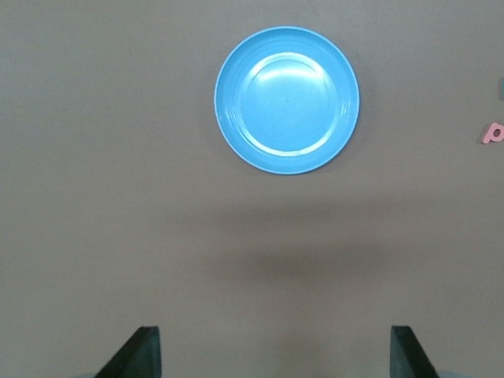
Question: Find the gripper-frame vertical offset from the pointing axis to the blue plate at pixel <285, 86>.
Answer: 16.9 cm up

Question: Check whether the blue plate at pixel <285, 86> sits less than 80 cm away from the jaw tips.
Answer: yes

